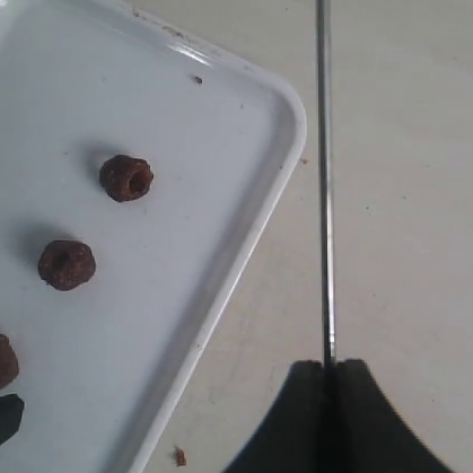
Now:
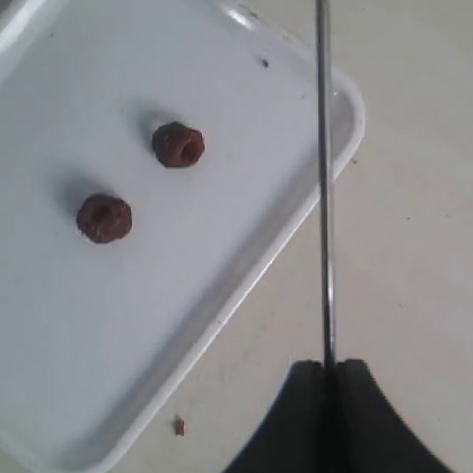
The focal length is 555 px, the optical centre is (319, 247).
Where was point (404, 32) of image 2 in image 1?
[330, 23]
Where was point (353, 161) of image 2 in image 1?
[303, 161]
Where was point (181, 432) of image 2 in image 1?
[183, 463]
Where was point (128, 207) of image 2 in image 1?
[88, 248]
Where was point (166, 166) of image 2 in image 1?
[118, 200]
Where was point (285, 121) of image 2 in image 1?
[228, 134]
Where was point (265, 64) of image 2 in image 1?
[199, 81]
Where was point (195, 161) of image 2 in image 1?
[146, 191]
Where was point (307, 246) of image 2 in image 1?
[274, 253]
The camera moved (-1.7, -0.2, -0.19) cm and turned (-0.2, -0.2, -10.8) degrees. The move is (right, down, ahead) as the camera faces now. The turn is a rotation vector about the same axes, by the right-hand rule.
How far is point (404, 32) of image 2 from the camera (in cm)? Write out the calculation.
In image 1: (330, 23)
Lens distortion: small
With the camera's turn undone = (330, 23) rotated by (0.2, 0.2, 10.8) degrees = (374, 27)
Disparity in x = 374 - 404 = -30 px
Pixels from centre = 374 - 319 = 55 px
Depth = (focal length · move right - pixels from centre · move ahead) / disparity = (555 · (-1.7) - 55 · (-0.19)) / (-30) = (-943.5 - (-10.45)) / (-30) = -933.05 / (-30) = 31.1 cm
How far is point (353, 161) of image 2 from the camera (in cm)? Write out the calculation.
In image 1: (303, 161)
Lens distortion: small
With the camera's turn undone = (303, 161) rotated by (0.2, 0.2, 10.8) degrees = (322, 158)
Disparity in x = 322 - 353 = -31 px
Pixels from centre = 322 - 319 = 3 px
Depth = (focal length · move right - pixels from centre · move ahead) / disparity = (555 · (-1.7) - 3 · (-0.19)) / (-31) = (-943.5 - (-0.57)) / (-31) = -942.93 / (-31) = 30.4 cm
